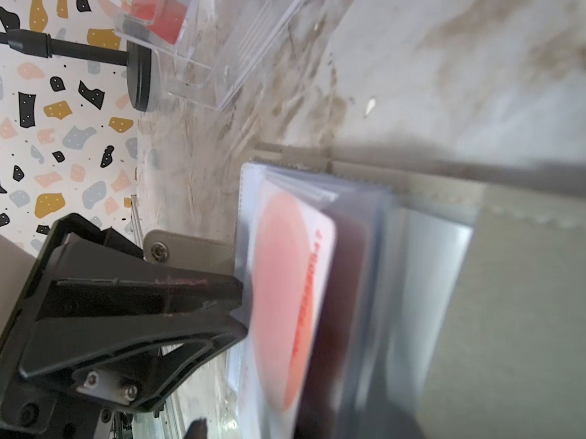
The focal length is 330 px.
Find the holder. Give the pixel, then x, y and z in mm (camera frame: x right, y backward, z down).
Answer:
(571, 337), at (39, -53, 16)

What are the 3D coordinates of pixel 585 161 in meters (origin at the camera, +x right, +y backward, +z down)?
(0.039, -0.053, -0.007)

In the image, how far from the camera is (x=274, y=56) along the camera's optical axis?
0.130 m

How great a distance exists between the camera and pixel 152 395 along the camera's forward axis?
13.6cm

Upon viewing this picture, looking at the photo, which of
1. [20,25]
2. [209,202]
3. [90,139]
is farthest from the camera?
[90,139]

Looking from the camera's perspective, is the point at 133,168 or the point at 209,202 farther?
the point at 133,168

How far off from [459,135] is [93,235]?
0.548 ft

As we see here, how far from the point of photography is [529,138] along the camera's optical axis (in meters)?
0.059

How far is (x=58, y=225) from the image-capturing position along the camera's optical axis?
0.503ft

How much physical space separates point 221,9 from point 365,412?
18.3cm

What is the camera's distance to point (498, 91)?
6.3 cm

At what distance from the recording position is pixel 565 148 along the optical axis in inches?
2.17

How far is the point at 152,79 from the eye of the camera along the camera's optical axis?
377 millimetres

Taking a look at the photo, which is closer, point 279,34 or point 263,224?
point 263,224

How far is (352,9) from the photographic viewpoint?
0.094 m

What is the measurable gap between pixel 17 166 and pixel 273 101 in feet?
2.030

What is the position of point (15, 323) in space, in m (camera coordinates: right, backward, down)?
(-0.115, -0.120, 0.040)

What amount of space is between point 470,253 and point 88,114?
0.643 metres
